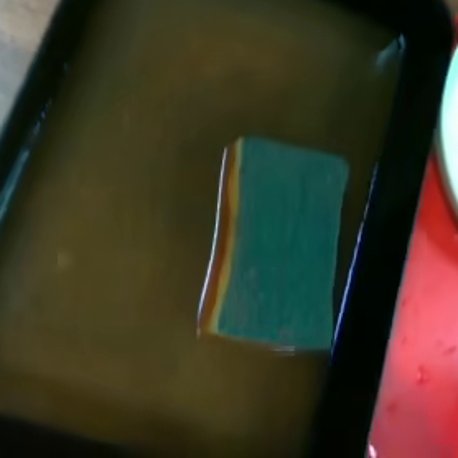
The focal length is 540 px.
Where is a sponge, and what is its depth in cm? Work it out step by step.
Position in the image: (284, 180)
Edges: (262, 345), (293, 147)
Size in the image = √((293 - 262)² + (345 - 147)²) = 200 px
True size ≈ 9.3 cm
Depth = focal length × true size / size in the image = 540 × 9.3 / 200 = 25.1 cm
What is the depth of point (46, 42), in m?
0.245
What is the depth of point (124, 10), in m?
0.280
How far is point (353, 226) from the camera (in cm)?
28.6
